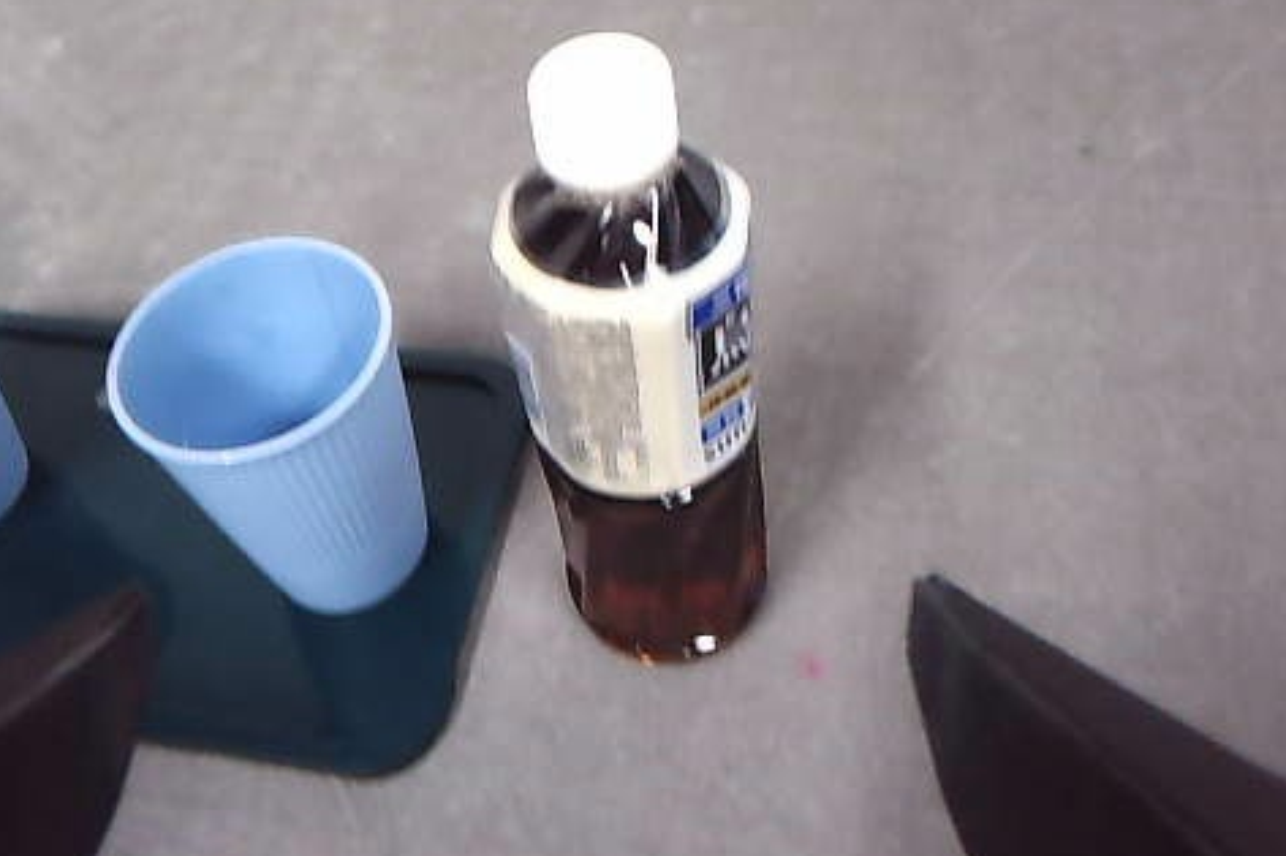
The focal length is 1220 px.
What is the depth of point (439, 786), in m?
0.370
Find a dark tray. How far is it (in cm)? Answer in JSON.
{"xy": [265, 678], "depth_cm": 39.6}
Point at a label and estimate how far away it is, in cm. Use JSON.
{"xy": [637, 392], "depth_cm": 28.2}
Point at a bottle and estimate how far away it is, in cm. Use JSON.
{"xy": [621, 243], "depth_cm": 26.2}
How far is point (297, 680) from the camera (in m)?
0.394
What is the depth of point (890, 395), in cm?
43.9
